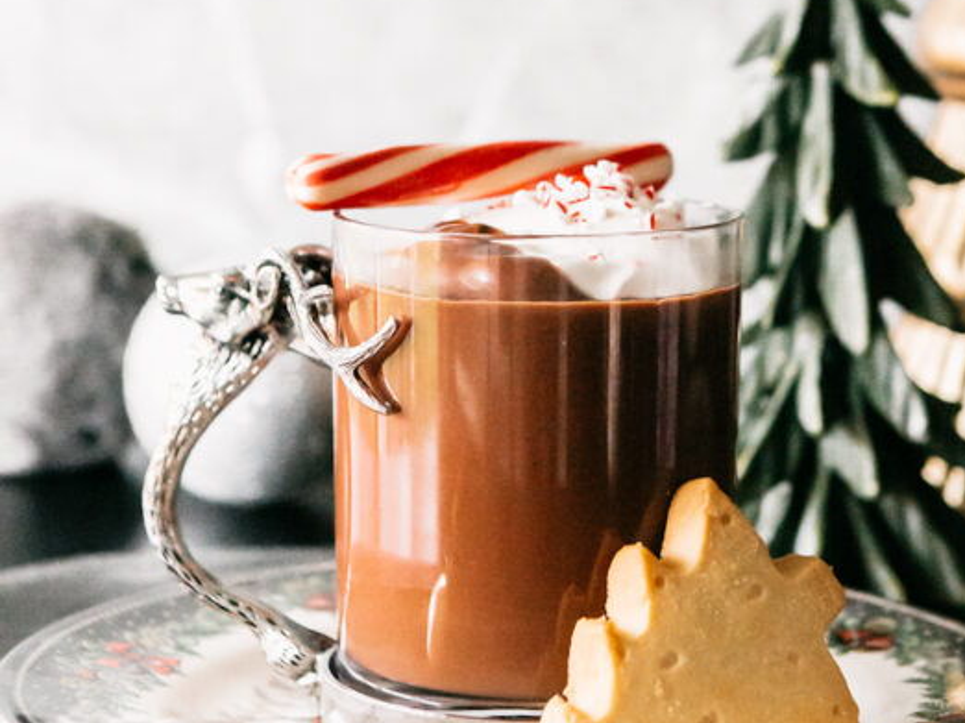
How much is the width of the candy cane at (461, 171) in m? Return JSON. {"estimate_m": 0.010}
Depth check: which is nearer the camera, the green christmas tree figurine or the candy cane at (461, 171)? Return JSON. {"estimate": "candy cane"}
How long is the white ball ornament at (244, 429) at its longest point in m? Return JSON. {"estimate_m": 0.062}
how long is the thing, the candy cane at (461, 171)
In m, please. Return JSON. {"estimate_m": 0.075}
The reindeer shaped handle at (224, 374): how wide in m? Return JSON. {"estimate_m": 0.042}
